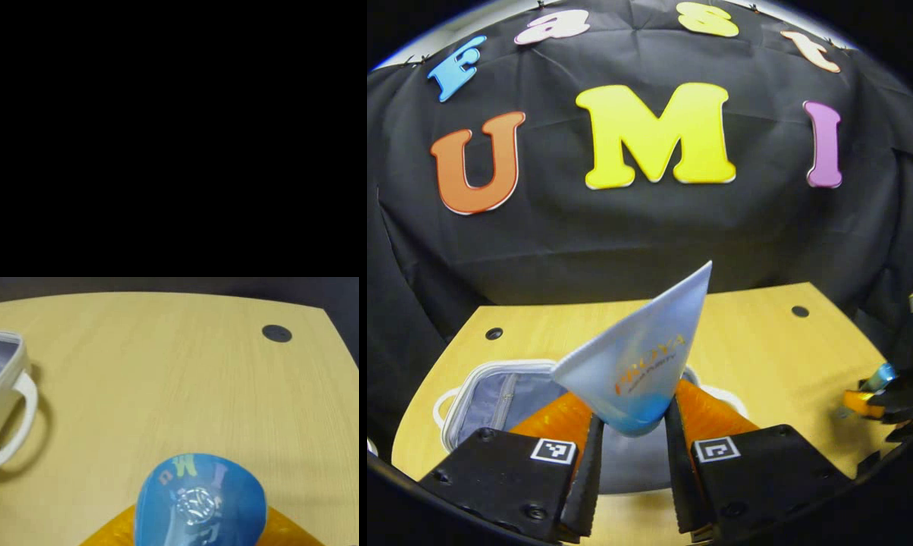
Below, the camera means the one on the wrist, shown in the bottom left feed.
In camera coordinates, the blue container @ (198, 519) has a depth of 0.085 m.
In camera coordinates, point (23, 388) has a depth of 0.315 m.
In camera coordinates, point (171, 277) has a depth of 0.577 m.
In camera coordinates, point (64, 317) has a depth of 0.516 m.
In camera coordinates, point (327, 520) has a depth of 0.234 m.
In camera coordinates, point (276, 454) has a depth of 0.290 m.
